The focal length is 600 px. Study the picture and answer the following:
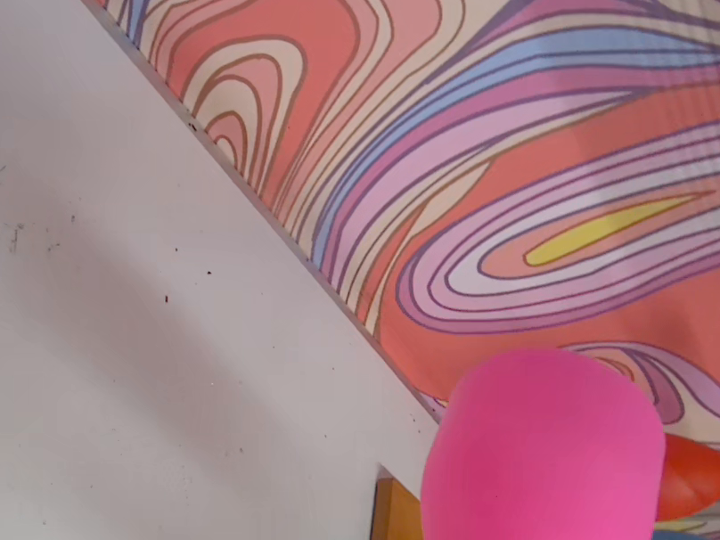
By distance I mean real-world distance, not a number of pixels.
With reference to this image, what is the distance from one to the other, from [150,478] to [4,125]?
250 mm

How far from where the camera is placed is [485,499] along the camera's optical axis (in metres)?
0.222

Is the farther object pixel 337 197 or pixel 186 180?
pixel 337 197

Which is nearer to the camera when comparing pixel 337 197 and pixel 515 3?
pixel 515 3

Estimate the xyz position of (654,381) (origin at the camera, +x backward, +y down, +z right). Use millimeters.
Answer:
(-793, 126, 321)

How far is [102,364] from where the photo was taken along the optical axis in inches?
15.19

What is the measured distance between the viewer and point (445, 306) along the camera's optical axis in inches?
28.97

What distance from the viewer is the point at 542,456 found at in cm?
22.9

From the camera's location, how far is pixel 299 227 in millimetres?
669

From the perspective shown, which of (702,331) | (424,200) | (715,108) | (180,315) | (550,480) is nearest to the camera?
(550,480)

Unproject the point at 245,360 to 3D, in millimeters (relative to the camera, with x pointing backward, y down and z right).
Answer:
(-523, 74, -101)

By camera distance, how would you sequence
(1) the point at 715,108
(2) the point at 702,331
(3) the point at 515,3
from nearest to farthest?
(3) the point at 515,3
(1) the point at 715,108
(2) the point at 702,331

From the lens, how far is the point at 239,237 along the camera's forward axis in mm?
563

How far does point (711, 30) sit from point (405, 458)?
0.449 meters

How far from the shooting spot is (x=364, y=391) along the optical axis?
689mm

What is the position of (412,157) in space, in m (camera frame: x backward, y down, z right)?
(-0.608, -0.094, 0.041)

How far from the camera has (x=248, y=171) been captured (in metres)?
0.624

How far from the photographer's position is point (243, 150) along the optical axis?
1.994ft

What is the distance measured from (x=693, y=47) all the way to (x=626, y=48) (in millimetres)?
42

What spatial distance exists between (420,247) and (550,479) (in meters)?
0.463

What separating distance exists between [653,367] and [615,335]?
0.065 meters

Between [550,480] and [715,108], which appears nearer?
[550,480]

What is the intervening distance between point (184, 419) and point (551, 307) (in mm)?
441
